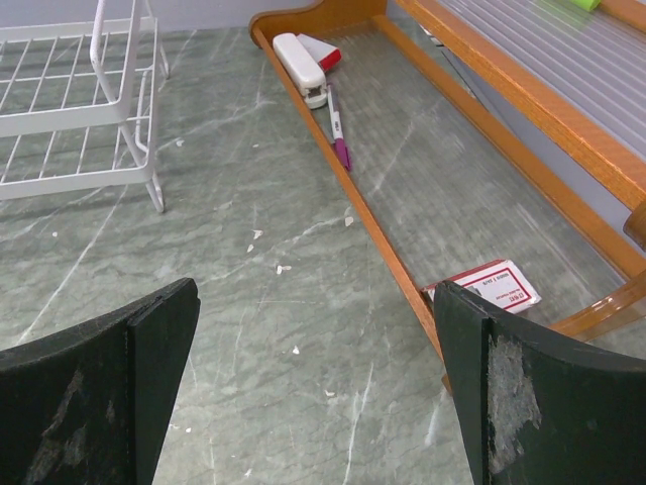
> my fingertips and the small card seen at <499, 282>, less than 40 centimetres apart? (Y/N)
Y.
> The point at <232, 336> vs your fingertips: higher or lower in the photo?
Lower.
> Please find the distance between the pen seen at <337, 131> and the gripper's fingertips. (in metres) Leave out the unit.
0.277
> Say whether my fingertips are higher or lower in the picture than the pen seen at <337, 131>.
Lower.
